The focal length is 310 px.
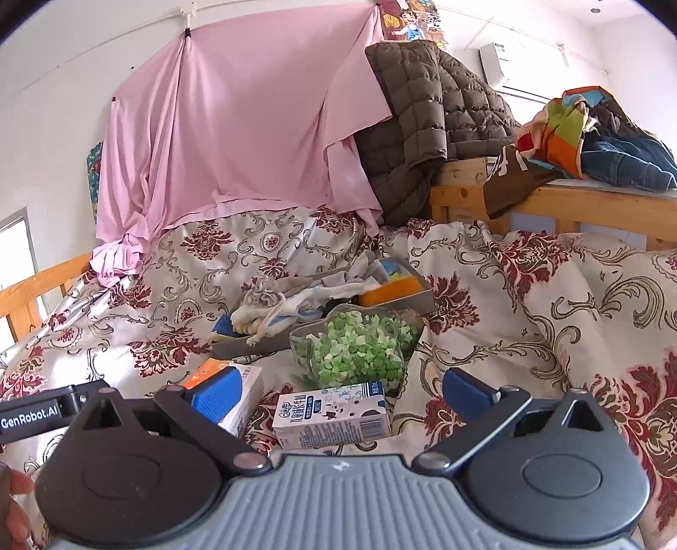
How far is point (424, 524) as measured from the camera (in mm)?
39

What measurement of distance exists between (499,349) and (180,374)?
449 mm

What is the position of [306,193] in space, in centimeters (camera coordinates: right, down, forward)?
(-14.6, -39.7, 118.7)

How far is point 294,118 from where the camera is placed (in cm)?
113.0

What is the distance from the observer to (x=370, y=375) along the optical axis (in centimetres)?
34.2

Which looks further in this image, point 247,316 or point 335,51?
point 335,51

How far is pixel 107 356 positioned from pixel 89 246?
1.154 metres

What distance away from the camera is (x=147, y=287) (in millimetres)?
689

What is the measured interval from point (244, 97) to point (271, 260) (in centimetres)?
83.2

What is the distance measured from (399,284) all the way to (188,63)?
4.413 feet

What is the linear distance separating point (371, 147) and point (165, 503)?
1.035 m

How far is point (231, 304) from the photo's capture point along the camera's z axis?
0.687m

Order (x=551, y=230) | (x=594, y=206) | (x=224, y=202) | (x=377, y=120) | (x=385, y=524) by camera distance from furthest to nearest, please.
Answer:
(x=224, y=202)
(x=377, y=120)
(x=551, y=230)
(x=594, y=206)
(x=385, y=524)

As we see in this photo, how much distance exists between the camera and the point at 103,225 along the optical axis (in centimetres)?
101.5

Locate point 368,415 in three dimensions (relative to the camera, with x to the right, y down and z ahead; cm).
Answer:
(2.4, 11.3, 27.6)

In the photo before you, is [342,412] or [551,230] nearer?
[342,412]

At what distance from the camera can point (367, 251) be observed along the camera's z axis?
82.9 cm

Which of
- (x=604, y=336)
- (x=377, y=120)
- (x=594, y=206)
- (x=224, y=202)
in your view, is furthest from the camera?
(x=224, y=202)

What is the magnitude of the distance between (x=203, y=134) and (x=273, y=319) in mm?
1006

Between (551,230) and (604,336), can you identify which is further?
(551,230)

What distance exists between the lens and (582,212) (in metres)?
0.392

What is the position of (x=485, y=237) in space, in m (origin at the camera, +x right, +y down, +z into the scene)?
(0.254, -0.101, 0.517)

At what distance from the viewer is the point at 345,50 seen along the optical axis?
1.091 meters
